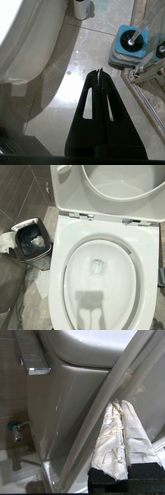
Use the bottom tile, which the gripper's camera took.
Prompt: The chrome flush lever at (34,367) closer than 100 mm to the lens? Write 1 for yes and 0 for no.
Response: 0

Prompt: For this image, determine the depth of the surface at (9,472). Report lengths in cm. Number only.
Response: 75.0

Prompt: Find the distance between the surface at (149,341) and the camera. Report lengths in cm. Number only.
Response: 12.7

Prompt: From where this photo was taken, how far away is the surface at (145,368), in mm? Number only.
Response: 142

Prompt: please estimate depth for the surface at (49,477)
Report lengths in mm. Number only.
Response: 337

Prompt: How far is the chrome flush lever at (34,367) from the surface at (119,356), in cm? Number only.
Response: 9.6

